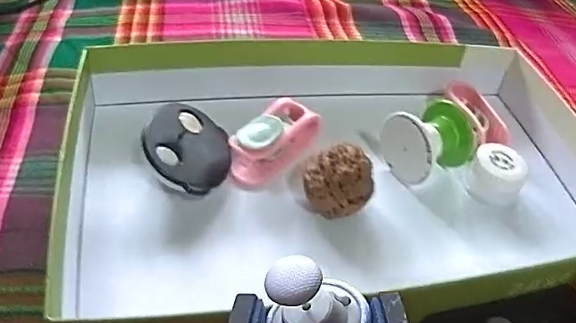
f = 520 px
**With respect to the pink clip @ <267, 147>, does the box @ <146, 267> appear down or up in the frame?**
Down

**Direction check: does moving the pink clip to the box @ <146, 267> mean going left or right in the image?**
Left

